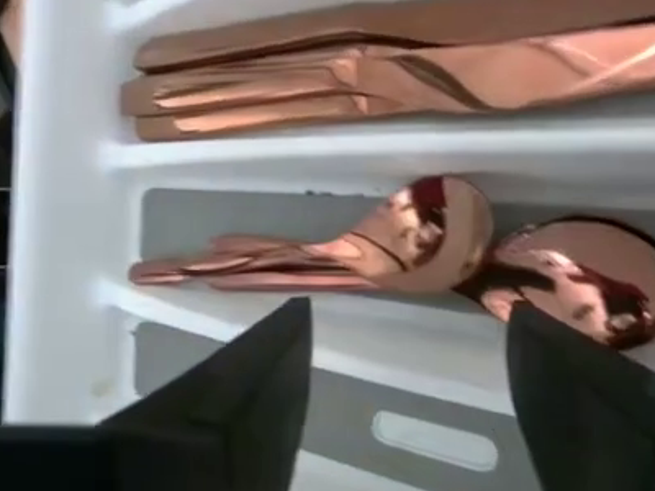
### Suppose a tracker confused the two and placed the copper utensil located at (514,12) at the spoon located at (413,247)'s location. In the image, is its error toward the left or right?
left

### If the gripper were directly over the copper utensil located at (514,12) but should be over the spoon located at (413,247), which way should it shift to correct the error, right or left?
left

### If a printer prints this photo starting from its top edge, which of the copper utensil located at (514,12) or the spoon located at (413,247) gets printed first?
the copper utensil

